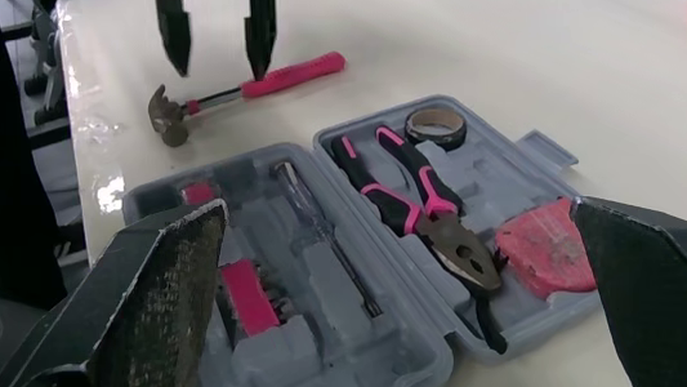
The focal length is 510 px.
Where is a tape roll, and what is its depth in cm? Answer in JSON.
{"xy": [437, 125], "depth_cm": 36.3}
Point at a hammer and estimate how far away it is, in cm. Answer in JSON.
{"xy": [165, 112], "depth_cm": 39.1}
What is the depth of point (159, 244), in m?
0.071
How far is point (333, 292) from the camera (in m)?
0.257
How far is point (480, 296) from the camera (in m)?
0.253
